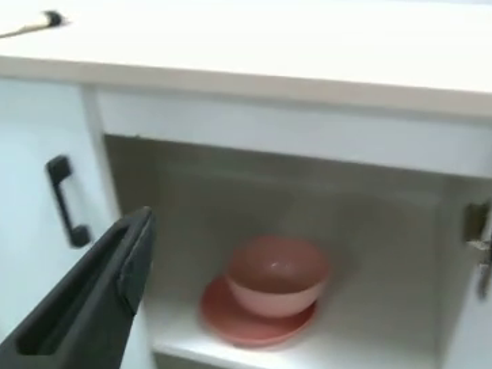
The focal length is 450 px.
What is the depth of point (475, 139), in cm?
32.4
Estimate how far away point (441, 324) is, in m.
0.580
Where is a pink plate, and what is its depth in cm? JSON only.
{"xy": [251, 330], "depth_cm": 57.1}
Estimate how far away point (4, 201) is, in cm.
47.8
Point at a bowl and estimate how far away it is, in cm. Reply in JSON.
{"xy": [278, 266], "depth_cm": 64.9}
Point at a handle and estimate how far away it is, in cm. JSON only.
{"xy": [58, 166], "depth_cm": 41.8}
